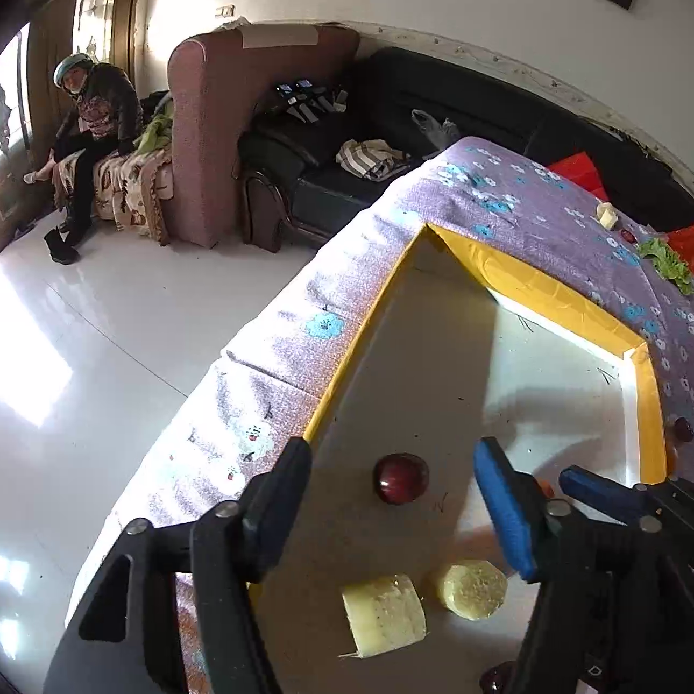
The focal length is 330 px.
To fit around the dark red fruit, the fingers should spread twenty-six millimetres.
The range from the camera to the dark red fruit is one hundred forty-one millimetres.
